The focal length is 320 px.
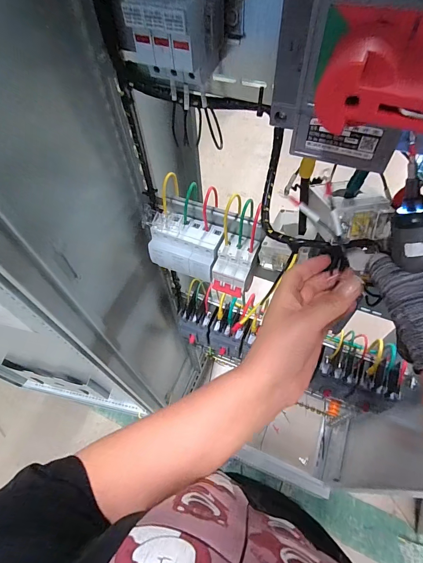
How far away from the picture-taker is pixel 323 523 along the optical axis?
1.074m

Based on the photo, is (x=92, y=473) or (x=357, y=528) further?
(x=357, y=528)

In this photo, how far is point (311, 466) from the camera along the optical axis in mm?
1172

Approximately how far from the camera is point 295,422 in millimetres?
1245

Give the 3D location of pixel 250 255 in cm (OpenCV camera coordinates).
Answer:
(5.7, -3.9, 47.0)

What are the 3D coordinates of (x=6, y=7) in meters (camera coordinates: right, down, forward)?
(-0.169, -0.226, 0.262)

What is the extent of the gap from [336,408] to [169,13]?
0.951 meters

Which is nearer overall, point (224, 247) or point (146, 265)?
point (224, 247)

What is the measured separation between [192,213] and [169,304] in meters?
0.408

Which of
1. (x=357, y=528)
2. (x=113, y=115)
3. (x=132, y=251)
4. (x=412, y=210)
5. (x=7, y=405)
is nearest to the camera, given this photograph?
(x=412, y=210)

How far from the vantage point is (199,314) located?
2.355 ft

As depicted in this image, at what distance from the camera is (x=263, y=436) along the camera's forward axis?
1.231 metres

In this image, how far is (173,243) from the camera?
1.625 feet

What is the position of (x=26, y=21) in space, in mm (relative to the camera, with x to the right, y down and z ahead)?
(-166, -233, 285)

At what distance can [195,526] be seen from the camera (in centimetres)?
19.7

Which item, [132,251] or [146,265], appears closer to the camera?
[132,251]

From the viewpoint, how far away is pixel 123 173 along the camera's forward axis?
0.495 meters

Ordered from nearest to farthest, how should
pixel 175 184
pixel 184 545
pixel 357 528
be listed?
pixel 184 545 < pixel 175 184 < pixel 357 528

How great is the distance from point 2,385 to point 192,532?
1.358 metres

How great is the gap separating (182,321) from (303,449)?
82.7 cm

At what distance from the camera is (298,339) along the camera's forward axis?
0.887 feet

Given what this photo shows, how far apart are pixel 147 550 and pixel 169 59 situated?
1.138 feet

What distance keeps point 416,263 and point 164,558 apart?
28.0 centimetres
